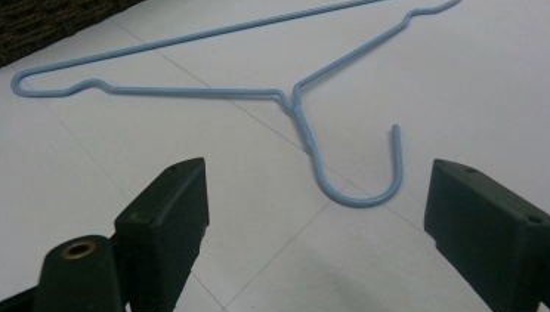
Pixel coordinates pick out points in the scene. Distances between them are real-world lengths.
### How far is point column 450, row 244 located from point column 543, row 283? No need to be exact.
roughly 1 inch

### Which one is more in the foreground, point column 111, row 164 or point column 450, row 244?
point column 450, row 244

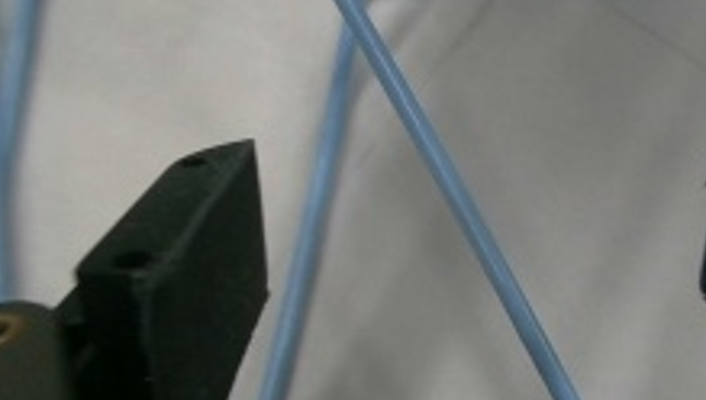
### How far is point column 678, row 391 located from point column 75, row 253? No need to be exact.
roughly 6 inches

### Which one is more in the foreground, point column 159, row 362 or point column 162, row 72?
point column 159, row 362

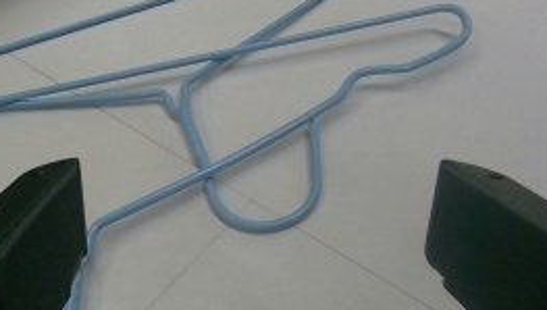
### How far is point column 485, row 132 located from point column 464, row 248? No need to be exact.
roughly 5 inches

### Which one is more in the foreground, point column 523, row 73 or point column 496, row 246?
point column 496, row 246

